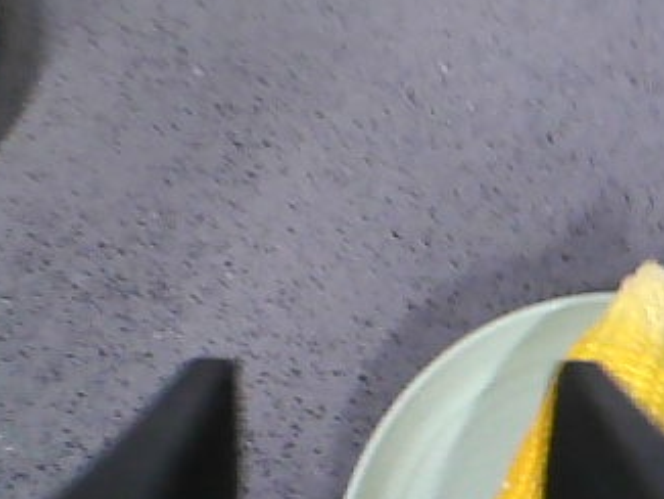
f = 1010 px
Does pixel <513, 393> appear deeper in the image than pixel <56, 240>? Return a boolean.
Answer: False
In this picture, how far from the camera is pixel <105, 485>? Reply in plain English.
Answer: The distance between the camera and pixel <105, 485> comes out to 0.089 meters.
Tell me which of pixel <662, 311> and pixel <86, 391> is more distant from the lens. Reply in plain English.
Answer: For pixel <662, 311> versus pixel <86, 391>, the deeper object is pixel <86, 391>.
